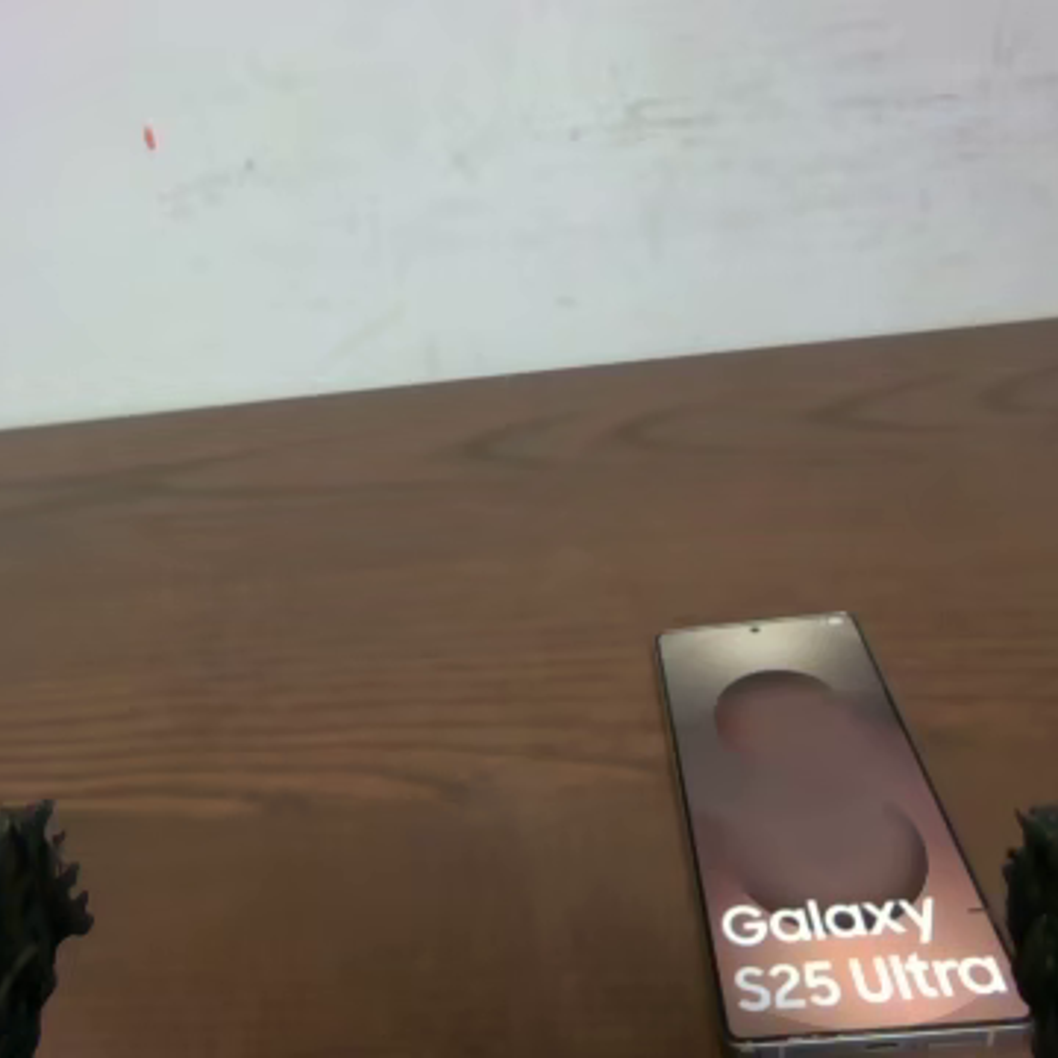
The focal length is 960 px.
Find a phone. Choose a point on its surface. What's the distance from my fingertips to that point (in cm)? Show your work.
Where the fingertips would meet: pixel (503, 867), depth ≈ 9.5 cm
Phone: pixel (853, 941), depth ≈ 25.3 cm
Ahead = object depth - fingertip depth = 25.3 - 9.5 = 15.8 cm
Right of the fingertips ≈ 9.2 cm
Down from the fingertips ≈ 7.6 cm
Total distance = √(ahead² + right² + down²) = √(15.8² + 9.2² + 7.6²) = 19.8 cm
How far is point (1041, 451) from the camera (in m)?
0.47
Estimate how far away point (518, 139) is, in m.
0.55
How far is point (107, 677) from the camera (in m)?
0.40
